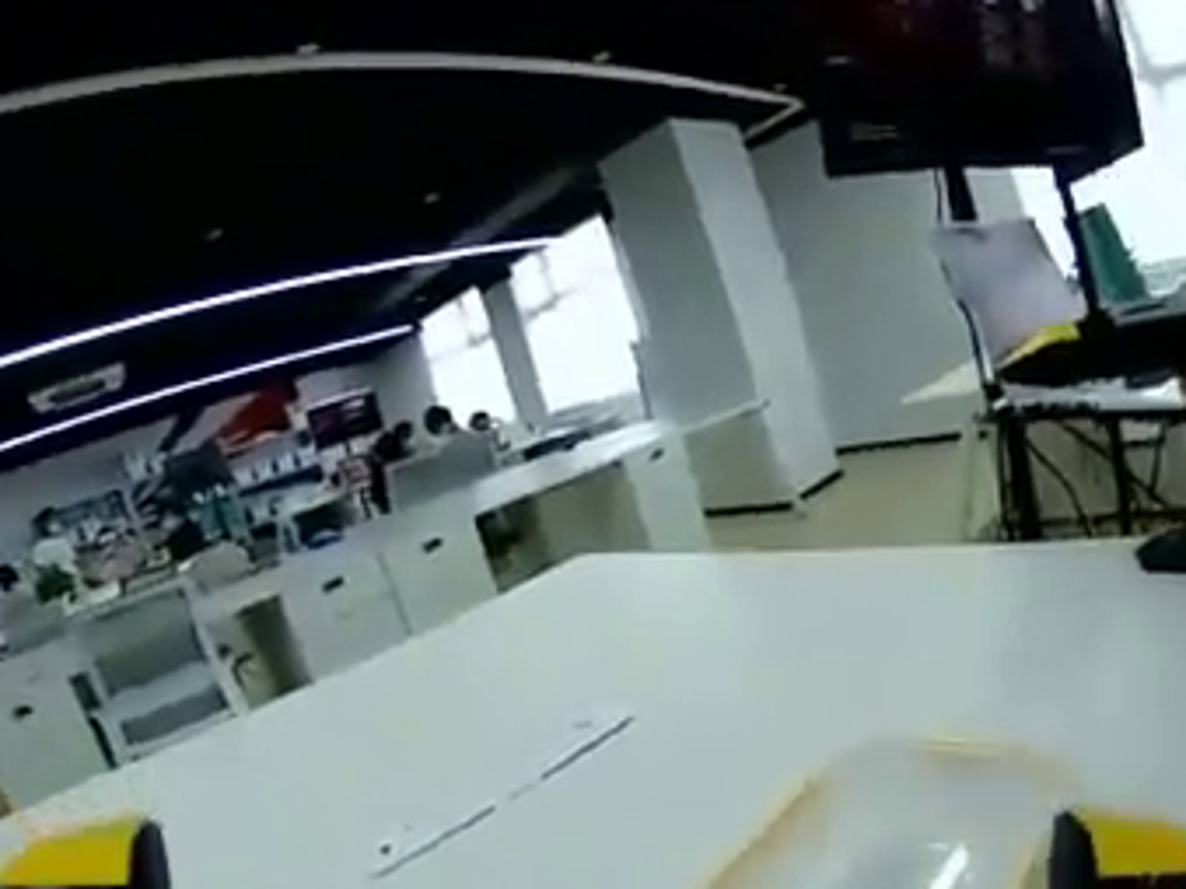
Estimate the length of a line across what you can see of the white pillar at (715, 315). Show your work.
Actual size ≈ 101.9 cm
Opposite edges: (645, 332), (795, 297)
Apparent size = √((795 − 645)² + (332 − 297)²) = 154 px
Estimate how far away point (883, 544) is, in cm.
319.9
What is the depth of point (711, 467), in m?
4.744
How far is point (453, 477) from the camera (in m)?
4.509
